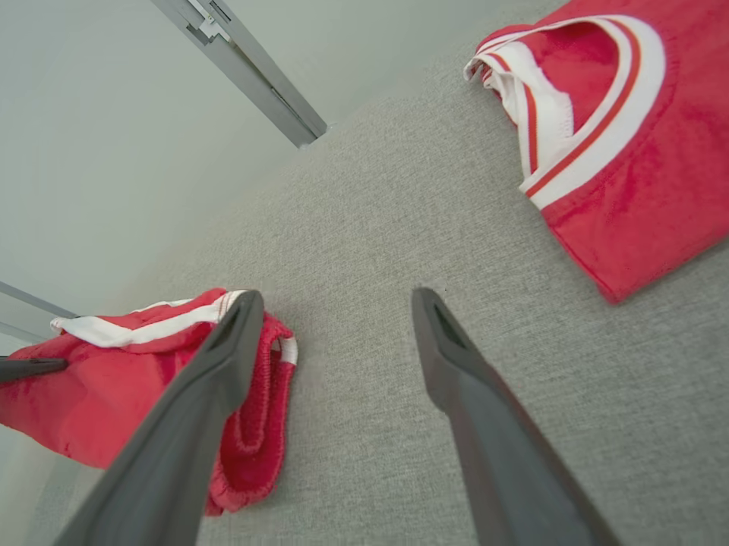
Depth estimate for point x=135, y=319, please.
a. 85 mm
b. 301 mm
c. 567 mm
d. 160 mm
b
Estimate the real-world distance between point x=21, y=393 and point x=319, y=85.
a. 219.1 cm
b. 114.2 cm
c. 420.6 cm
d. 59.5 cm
d
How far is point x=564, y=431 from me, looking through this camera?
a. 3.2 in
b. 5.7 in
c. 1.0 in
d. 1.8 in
b
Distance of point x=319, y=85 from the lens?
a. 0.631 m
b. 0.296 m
a
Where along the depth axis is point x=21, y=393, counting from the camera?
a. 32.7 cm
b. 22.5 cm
a
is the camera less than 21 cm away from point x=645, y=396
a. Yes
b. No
a
